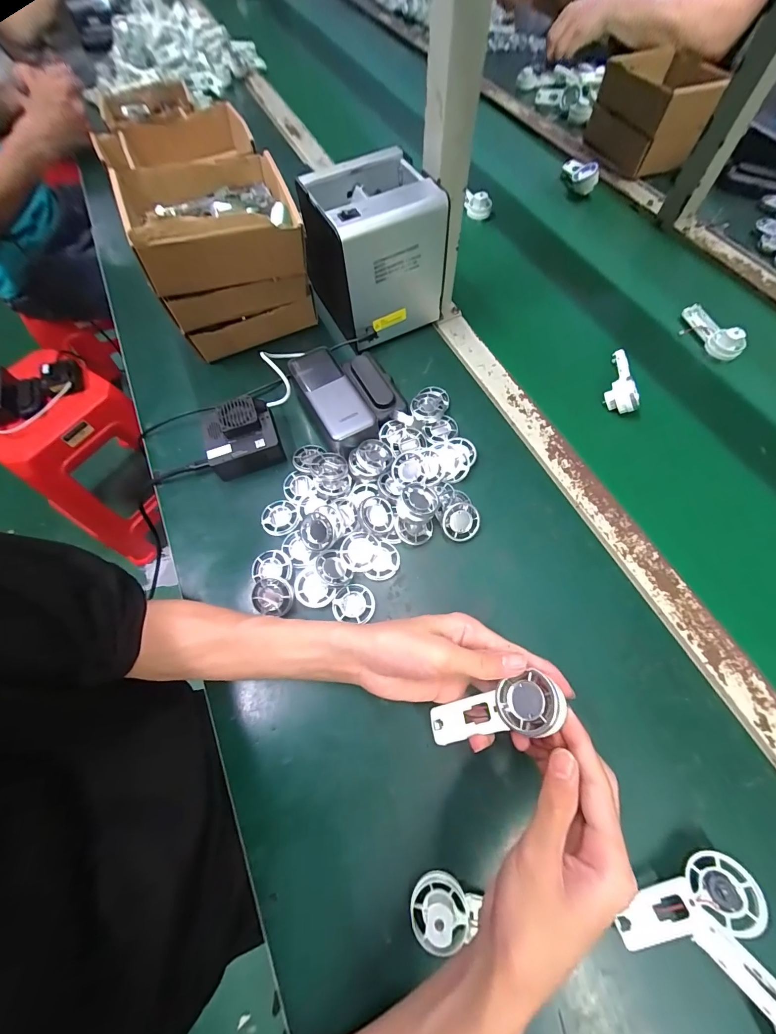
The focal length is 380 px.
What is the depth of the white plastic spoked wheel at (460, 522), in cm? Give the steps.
Edges: (460, 502), (460, 542)
Actual span ~ 4.1 cm
Apparent span = 542 - 502 = 40 px
Distance from the camera = focal length * actual span / apparent span = 380 * 4.1 / 40 = 38.9 cm
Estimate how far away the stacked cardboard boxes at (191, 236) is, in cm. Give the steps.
Edges: (171, 113), (257, 347)
Actual span ~ 30.5 cm
Apparent span = sqrt((257 - 171)**2 + (347 - 113)**2) = 249 px
Distance from the camera = focal length * actual span / apparent span = 380 * 30.5 / 249 = 46.5 cm
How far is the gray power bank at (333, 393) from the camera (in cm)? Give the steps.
Edges: (303, 354), (360, 442)
Actual span ~ 12.0 cm
Apparent span = sqrt((360 - 303)**2 + (442 - 354)**2) = 105 px
Distance from the camera = focal length * actual span / apparent span = 380 * 12.0 / 105 = 43.4 cm
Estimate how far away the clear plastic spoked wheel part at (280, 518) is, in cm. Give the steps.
Edges: (261, 518), (300, 518)
Actual span ~ 4.2 cm
Apparent span = 300 - 261 = 39 px
Distance from the camera = focal length * actual span / apparent span = 380 * 4.2 / 39 = 40.9 cm
